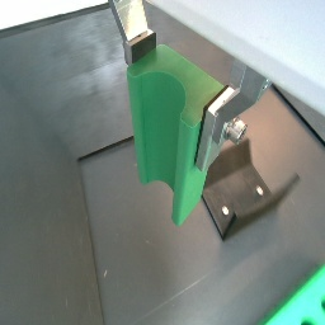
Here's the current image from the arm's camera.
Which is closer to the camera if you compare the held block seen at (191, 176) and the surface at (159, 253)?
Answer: The held block seen at (191, 176).
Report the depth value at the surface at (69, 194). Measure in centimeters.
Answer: 34.4 cm.
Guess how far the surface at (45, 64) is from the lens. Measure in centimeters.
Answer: 38.0 cm.
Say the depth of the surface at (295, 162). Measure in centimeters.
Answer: 40.7 cm.
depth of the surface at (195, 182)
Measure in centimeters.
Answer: 16.9 cm.
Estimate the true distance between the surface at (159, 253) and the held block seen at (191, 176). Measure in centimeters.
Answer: 20.5 cm.
